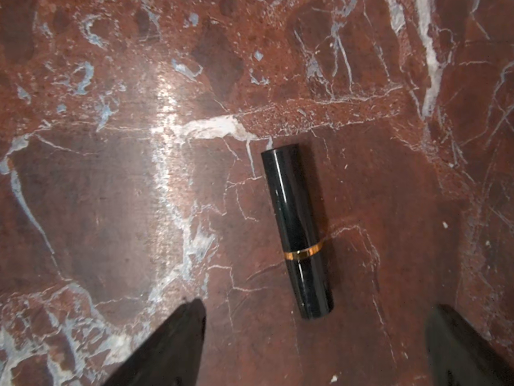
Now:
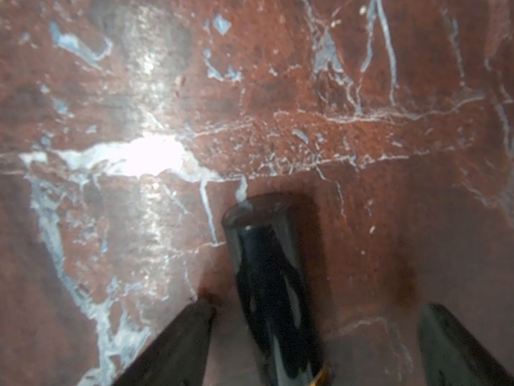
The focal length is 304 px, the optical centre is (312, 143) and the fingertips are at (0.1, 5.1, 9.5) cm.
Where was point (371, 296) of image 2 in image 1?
[349, 210]
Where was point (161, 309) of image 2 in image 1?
[221, 221]
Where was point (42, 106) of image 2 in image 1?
[164, 102]
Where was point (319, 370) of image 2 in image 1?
[318, 241]
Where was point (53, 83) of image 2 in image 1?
[171, 89]
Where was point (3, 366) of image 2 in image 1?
[124, 263]
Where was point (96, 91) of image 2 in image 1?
[193, 92]
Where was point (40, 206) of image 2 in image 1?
[157, 158]
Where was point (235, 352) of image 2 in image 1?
[267, 250]
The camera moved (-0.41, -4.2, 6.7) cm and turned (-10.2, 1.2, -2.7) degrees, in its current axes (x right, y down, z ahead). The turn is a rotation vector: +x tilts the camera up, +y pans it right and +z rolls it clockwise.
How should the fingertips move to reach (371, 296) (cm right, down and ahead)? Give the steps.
Match in image 1: (349, 210)
Lens distortion: small
With the camera's turn undone = (349, 210) rotated by (10.2, -1.2, 2.7) degrees = (340, 156)
Parallax in y = 156 - 296 = -140 px
Pixels from centre = 156 - 143 = 13 px
Depth = (focal length * move down - pixels from centre * move ahead) / parallax = (304 * (-4.2) - 13 * 6.7) / (-140) = (-1276.8 - 87.1) / (-140) = -1363.9 / (-140) = 9.7 cm
Right of the camera ~ 1.9 cm
Down from the camera ~ 4.6 cm
From the fingertips = (right, down, depth) - fingertips = (1.9, 4.6, 9.7) - (0.1, 5.1, 9.5) = (1.8, -0.5, 0.2) cm
Is that point where the fingertips would close? yes
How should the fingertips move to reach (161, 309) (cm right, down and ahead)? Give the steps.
Match in image 1: (221, 221)
Lens distortion: small
With the camera's turn undone = (221, 221) rotated by (10.2, -1.2, 2.7) degrees = (214, 161)
Parallax in y = 161 - 309 = -148 px
Pixels from centre = 161 - 143 = 18 px
Depth = (focal length * move down - pixels from centre * move ahead) / parallax = (304 * (-4.2) - 18 * 6.7) / (-148) = (-1276.8 - 120.6) / (-148) = -1397.4 / (-148) = 9.4 cm
Right of the camera ~ -4.7 cm
Down from the camera ~ 4.8 cm
From the fingertips = (right, down, depth) - fingertips = (-4.7, 4.8, 9.4) - (0.1, 5.1, 9.5) = (-4.8, -0.3, -0.1) cm
Is that point where the fingertips would close? maybe
